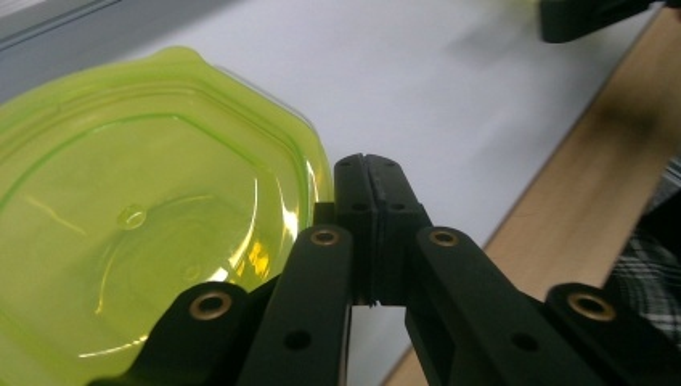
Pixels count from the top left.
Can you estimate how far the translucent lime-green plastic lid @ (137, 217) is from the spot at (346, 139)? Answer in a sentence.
The distance is about 10.4cm.
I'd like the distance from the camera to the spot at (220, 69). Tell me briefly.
Looks like 19.4cm.
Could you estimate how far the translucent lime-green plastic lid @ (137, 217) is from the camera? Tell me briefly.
Close to 14.6cm.
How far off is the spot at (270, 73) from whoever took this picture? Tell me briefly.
Around 19.9cm.
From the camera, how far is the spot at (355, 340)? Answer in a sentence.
I'd estimate 14.0cm.
